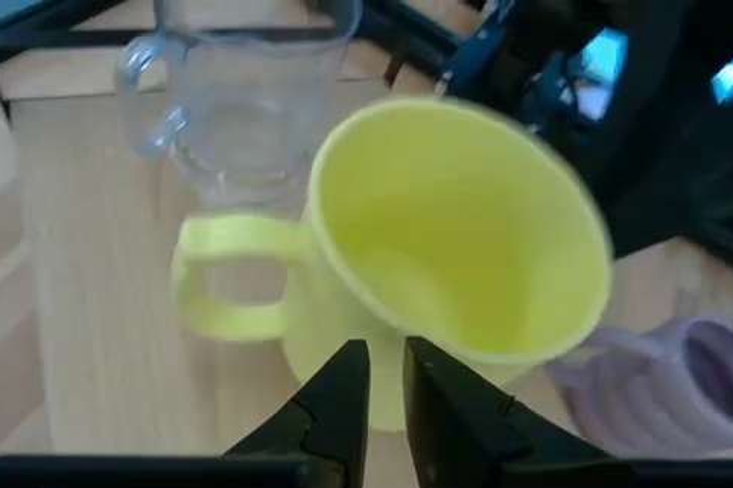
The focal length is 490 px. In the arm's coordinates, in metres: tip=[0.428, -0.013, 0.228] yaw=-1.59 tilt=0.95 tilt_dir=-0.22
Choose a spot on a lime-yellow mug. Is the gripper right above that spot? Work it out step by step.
Lime-yellow mug: at (446, 248)
Where the gripper would land: (303, 457)
Gap right in the image ≈ 0.041 m
Gap up in the image ≈ 0.067 m
Image right, in the arm's axes = (cos(yaw), sin(yaw)) = (cos(-1.59), sin(-1.59)) = (-0.019, -1.000)
Image up, in the arm's axes = (-sin(yaw), cos(yaw)) = (1.000, -0.019)
Move = gap right × image right + gap up × image up = 0.041 × (-0.019, -1.000) + 0.067 × (1.000, -0.019) = (0.066, -0.042) m
Goal = tip + move = (0.428, -0.013) + (0.066, -0.042) = (0.494, -0.055) m
Distance to move = √(0.066² + (-0.042)²) = 0.078 m
Lined up (within 0.02 m)? 0.078 ≥ 0.02, so no
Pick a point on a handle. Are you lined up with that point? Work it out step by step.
Handle: at (236, 236)
Where the gripper would land: (303, 457)
Gap right in the image ≈ -0.036 m
Gap up in the image ≈ 0.038 m
Image right, in the arm's axes = (cos(yaw), sin(yaw)) = (cos(-1.59), sin(-1.59)) = (-0.019, -1.000)
Image up, in the arm's axes = (-sin(yaw), cos(yaw)) = (1.000, -0.019)
Move = gap right × image right + gap up × image up = -0.036 × (-0.019, -1.000) + 0.038 × (1.000, -0.019) = (0.039, 0.035) m
Goal = tip + move = (0.428, -0.013) + (0.039, 0.035) = (0.467, 0.022) m
Distance to move = √(0.039² + 0.035²) = 0.052 m
Lined up (within 0.02 m)? 0.052 ≥ 0.02, so no
